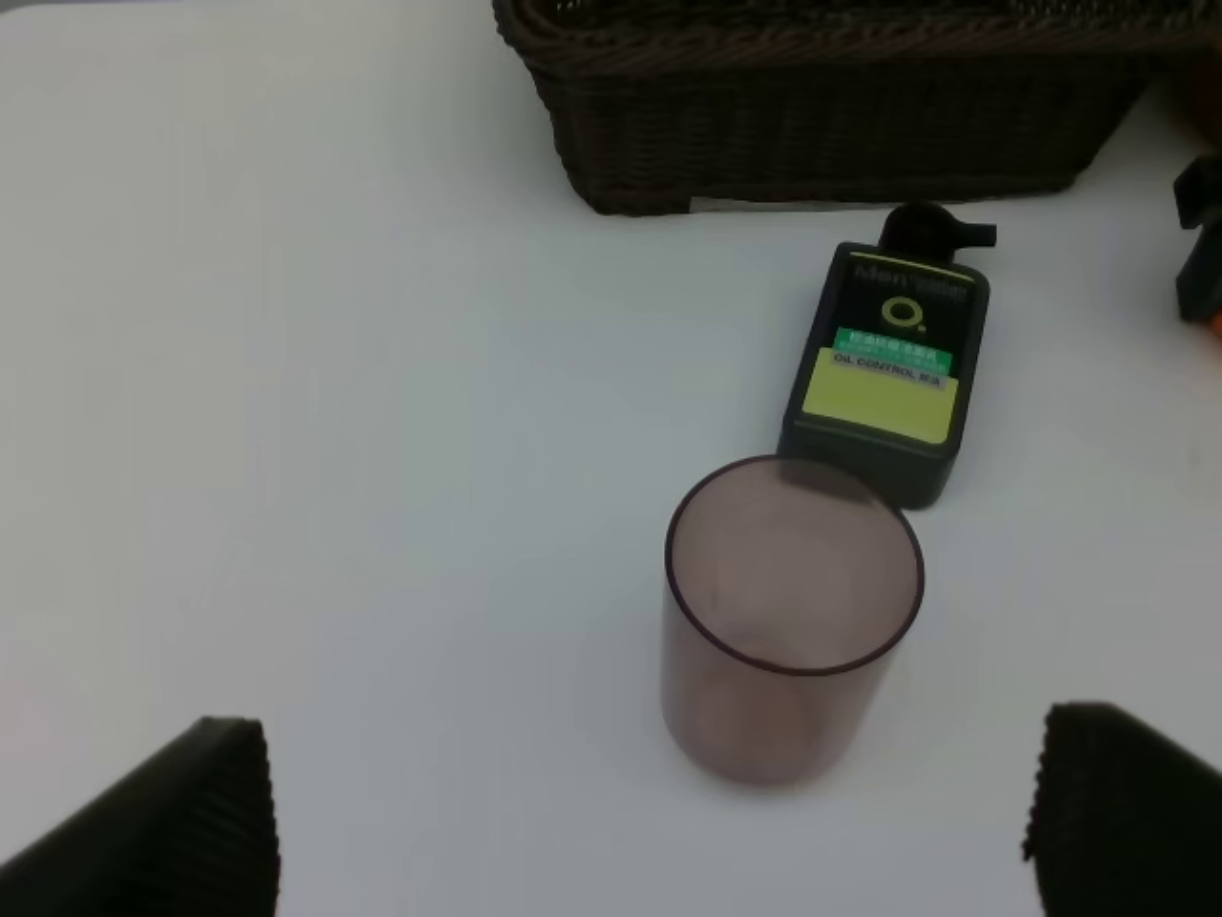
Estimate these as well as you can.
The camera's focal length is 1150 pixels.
would the purplish cup be more than 5 inches across

No.

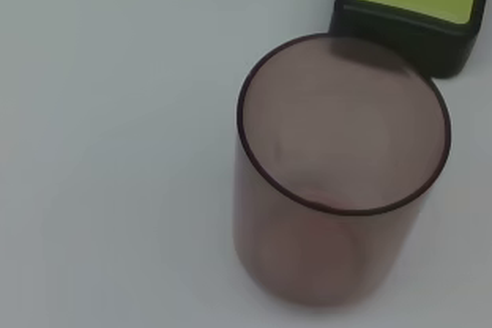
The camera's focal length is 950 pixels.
would the cup be more than 1 inch across

Yes.

